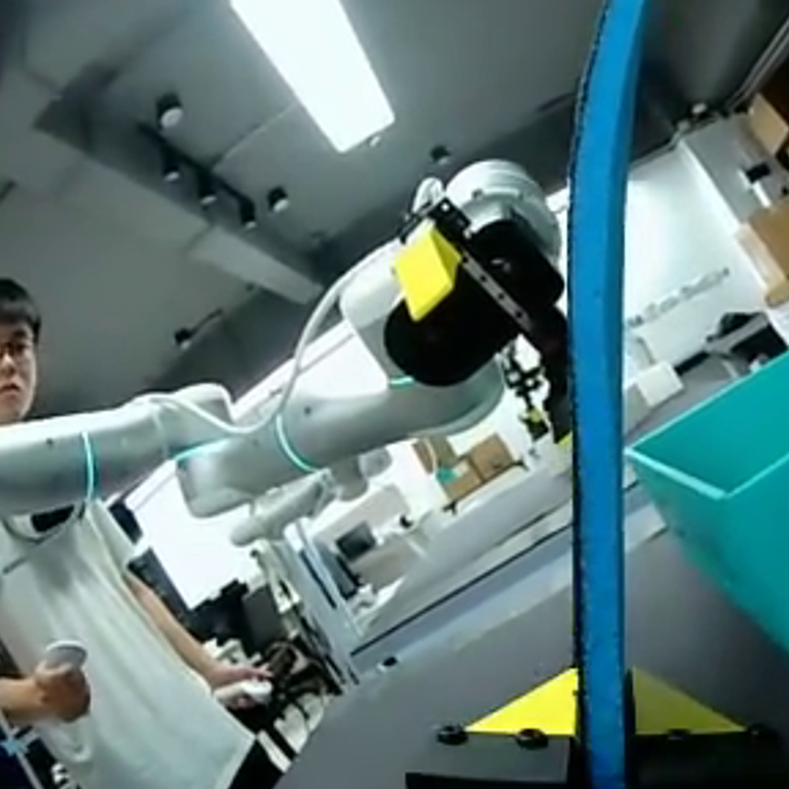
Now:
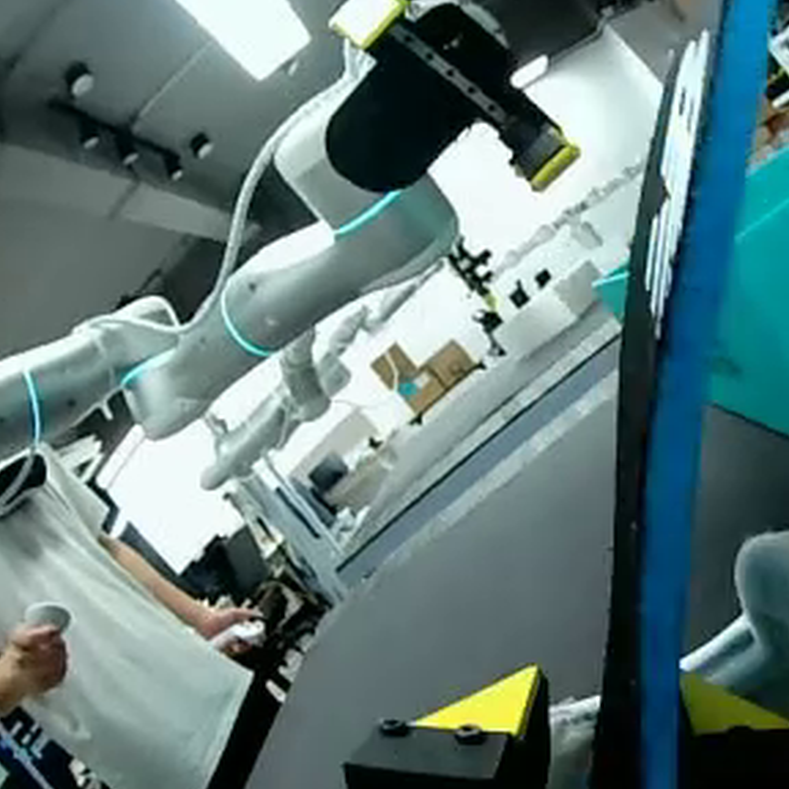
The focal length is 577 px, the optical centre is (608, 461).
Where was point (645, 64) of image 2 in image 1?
[713, 181]
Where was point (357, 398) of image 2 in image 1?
[395, 480]
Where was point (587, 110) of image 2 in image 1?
[651, 226]
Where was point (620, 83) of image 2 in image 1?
[687, 201]
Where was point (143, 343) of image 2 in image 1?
[199, 428]
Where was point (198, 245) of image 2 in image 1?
[262, 294]
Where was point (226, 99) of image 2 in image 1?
[306, 161]
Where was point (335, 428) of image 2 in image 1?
[369, 500]
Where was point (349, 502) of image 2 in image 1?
[372, 577]
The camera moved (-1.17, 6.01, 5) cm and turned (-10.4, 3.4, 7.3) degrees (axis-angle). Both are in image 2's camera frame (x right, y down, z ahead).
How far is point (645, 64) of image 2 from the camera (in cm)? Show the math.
In image 1: (713, 181)
Lens distortion: too large to triangulate
Depth ~ 415.8 cm
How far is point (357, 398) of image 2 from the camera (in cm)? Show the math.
In image 1: (395, 480)
Lens distortion: too large to triangulate
Depth ~ 440.8 cm
